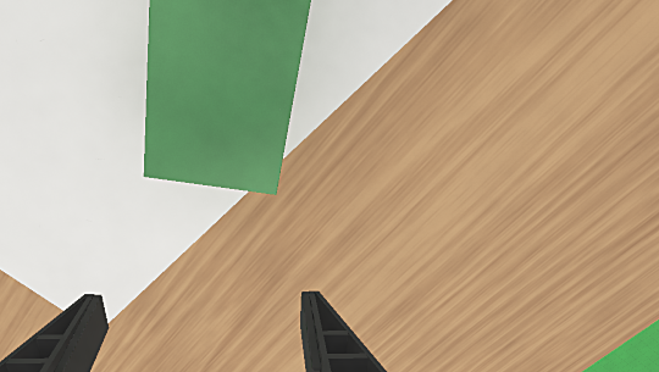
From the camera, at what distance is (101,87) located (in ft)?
1.094

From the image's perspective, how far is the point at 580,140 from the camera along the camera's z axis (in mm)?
419

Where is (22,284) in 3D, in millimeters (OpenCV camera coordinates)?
(-317, 102, 397)

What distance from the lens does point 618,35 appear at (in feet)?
1.265

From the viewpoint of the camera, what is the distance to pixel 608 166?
43.4 centimetres

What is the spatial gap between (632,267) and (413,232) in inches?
9.20

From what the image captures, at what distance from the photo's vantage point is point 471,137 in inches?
15.85

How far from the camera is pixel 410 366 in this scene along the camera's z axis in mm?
508

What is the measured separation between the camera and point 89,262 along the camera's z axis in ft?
1.298

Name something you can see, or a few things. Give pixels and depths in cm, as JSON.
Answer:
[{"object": "box", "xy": [226, 39], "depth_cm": 27.2}]

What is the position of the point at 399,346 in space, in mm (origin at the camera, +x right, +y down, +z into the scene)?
(75, 182, 494)

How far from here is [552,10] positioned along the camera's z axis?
1.211 feet

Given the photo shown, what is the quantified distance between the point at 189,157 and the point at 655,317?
1.727 feet

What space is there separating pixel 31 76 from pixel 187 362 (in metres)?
0.337
